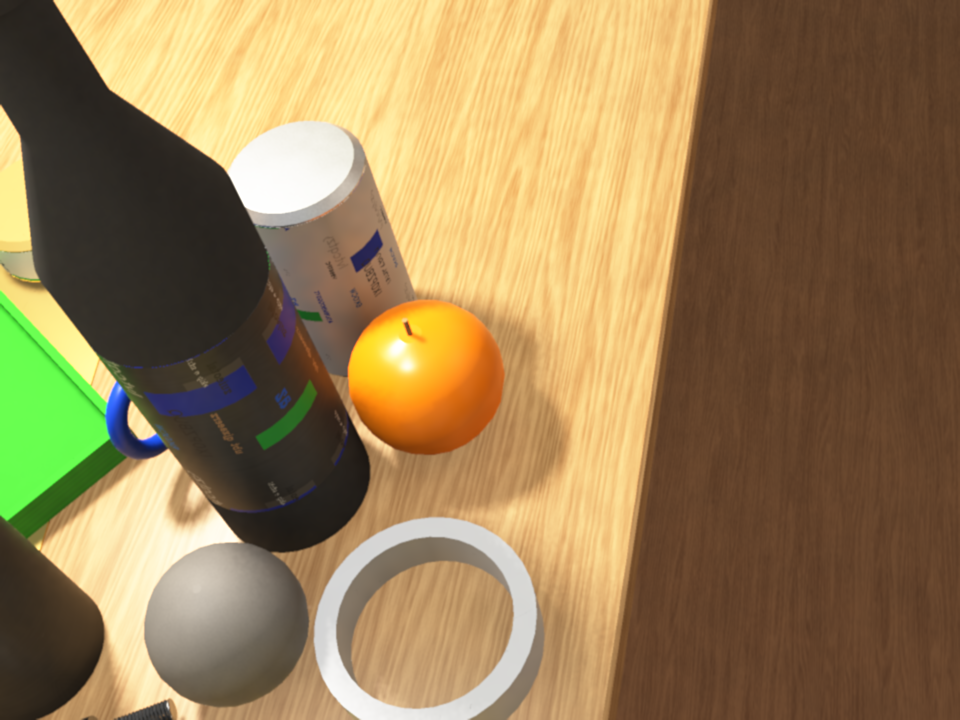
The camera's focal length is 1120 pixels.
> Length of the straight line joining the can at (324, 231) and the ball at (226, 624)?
17.2 cm
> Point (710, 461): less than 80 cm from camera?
no
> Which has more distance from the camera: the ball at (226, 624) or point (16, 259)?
point (16, 259)
